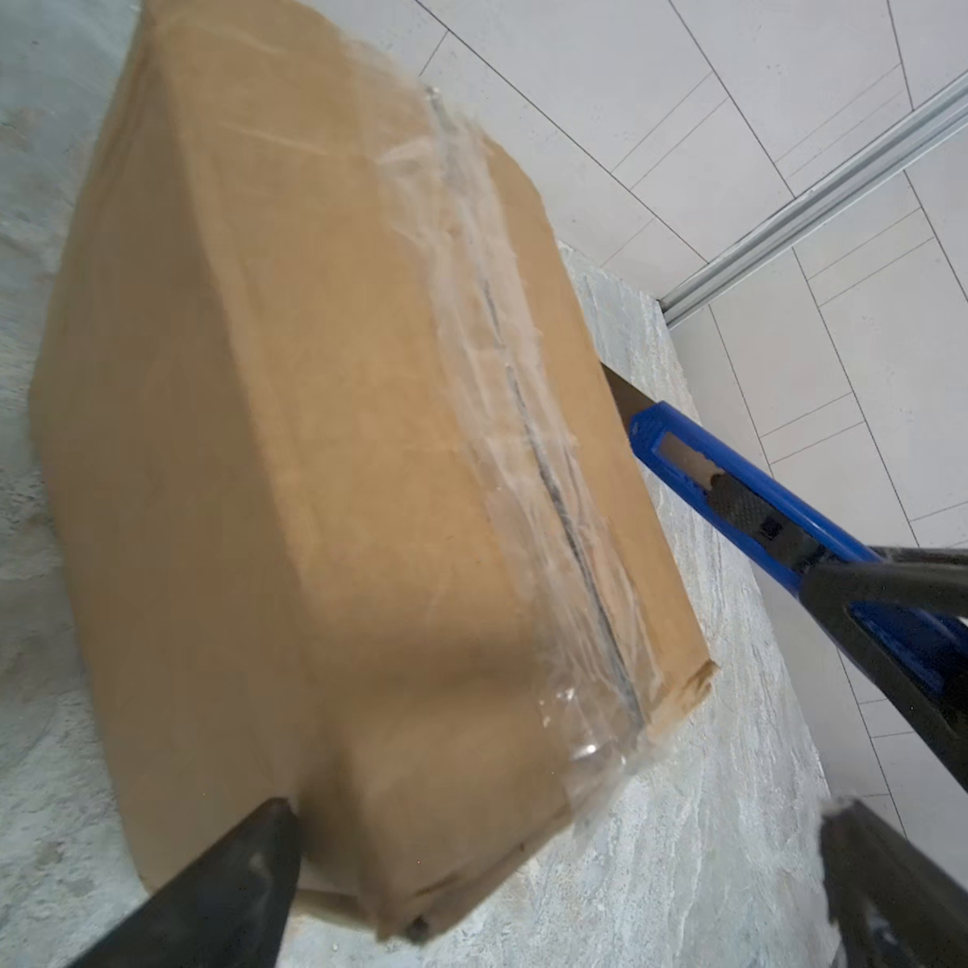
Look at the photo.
- how far left or right do the fingers have to go to be in line with the box at 382,613
Answer in a sentence.
- Laterally, the box at 382,613 lies away from the gripper tips by 2.9cm to the left.
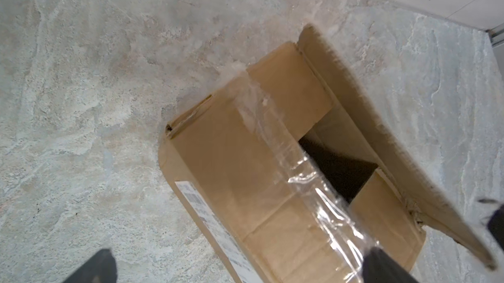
- how far left or right do the fingers have to go to be in line with the box at 290,211
Answer in a sentence.
- Laterally, the box at 290,211 lies away from the gripper tips by 3.5cm to the right.
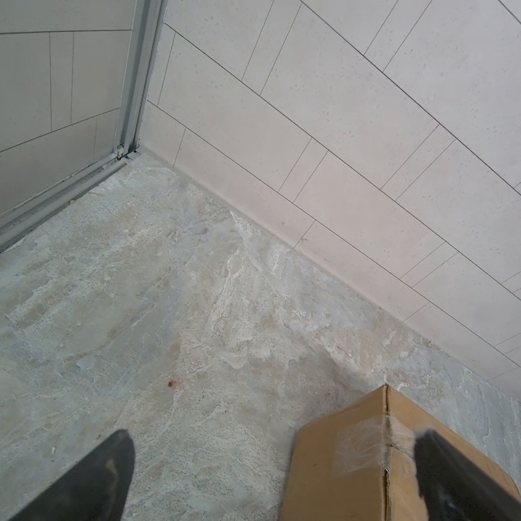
- how far left or right do the fingers have to go to be in line with the taped brown cardboard box at 352,478
Answer in a sentence.
- Laterally, the taped brown cardboard box at 352,478 lies away from the gripper tips by 7.3cm to the right.
